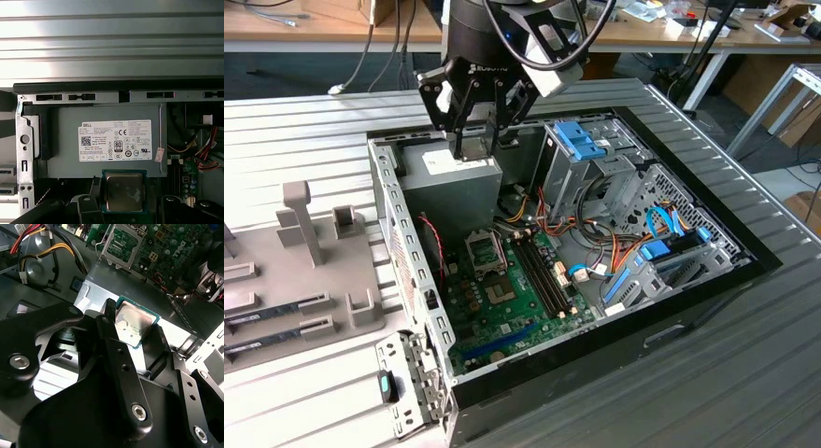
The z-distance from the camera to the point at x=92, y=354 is 3.9 in.
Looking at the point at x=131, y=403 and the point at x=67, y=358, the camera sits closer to the point at x=131, y=403.
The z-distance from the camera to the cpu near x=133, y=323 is 5.8 in.
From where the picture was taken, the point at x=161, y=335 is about 5.5 in away.
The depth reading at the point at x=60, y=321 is 3.8 in.
